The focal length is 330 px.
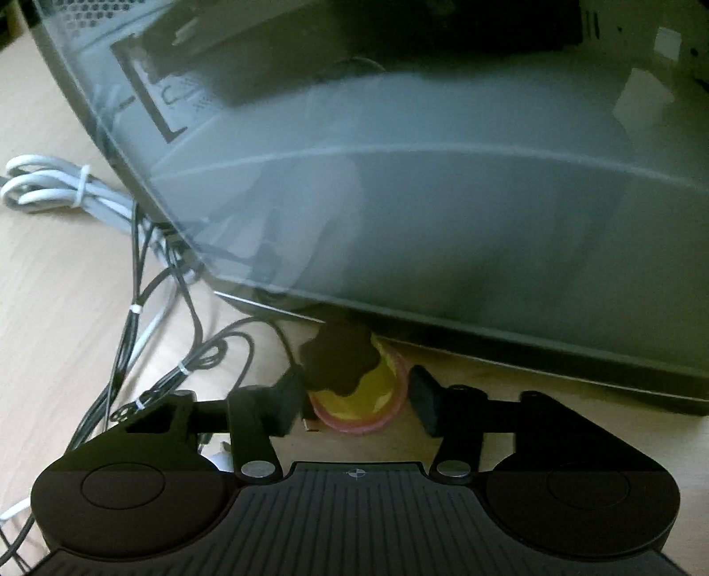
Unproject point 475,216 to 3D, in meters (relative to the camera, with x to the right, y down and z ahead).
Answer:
(0.036, -0.023, 0.093)

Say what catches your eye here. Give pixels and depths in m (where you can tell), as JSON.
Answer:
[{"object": "small toy cupcake", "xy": [372, 385], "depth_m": 0.143}, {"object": "dark glass computer case", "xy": [399, 177]}]

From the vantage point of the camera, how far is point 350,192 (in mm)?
109

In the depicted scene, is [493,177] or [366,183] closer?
[493,177]

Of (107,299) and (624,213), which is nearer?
(624,213)

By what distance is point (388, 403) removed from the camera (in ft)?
0.489

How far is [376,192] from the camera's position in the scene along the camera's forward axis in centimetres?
10.4

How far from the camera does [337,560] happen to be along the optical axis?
0.038 metres

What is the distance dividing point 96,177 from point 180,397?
0.192 metres

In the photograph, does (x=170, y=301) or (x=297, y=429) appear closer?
(x=297, y=429)

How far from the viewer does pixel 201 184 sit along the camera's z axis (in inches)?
5.54

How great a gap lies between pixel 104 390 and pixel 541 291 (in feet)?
0.939

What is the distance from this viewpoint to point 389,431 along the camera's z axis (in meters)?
0.157

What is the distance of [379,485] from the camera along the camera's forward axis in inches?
2.22

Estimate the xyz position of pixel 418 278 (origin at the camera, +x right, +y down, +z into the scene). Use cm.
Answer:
(2.5, -0.5, 12.7)

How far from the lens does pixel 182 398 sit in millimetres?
87

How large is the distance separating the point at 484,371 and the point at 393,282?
7.2cm

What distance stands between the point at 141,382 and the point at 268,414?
0.186 meters
